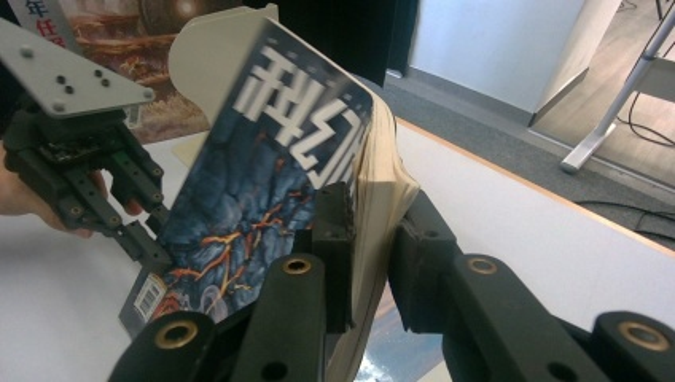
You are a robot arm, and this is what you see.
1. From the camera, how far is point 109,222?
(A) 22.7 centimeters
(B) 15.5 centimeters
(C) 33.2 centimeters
(A) 22.7 centimeters
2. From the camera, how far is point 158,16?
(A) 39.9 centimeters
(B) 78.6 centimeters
(A) 39.9 centimeters
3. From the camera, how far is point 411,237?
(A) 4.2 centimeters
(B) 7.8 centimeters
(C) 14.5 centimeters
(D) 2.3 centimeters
(B) 7.8 centimeters
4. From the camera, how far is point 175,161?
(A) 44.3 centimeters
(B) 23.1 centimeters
(A) 44.3 centimeters
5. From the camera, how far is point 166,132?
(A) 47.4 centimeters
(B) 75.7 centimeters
(A) 47.4 centimeters
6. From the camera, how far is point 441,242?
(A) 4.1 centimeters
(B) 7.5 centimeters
(B) 7.5 centimeters
